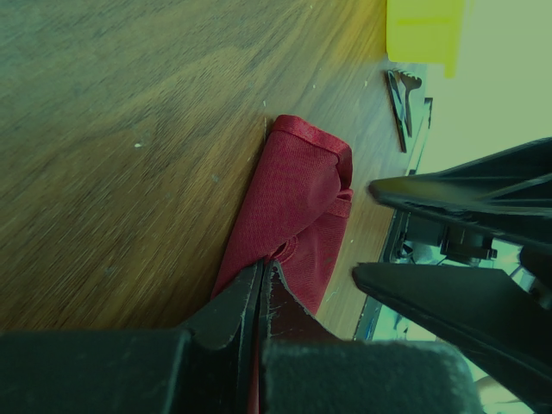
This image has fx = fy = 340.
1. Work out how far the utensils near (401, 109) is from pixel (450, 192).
Approximately 325 millimeters
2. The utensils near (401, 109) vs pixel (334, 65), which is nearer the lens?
Pixel (334, 65)
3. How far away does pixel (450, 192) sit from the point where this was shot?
Approximately 118 millimeters
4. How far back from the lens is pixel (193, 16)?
Approximately 99 millimeters
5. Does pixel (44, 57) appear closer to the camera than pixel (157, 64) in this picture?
Yes
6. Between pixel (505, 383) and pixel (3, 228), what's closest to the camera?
Pixel (3, 228)
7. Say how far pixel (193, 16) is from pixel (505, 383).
Approximately 160 millimeters
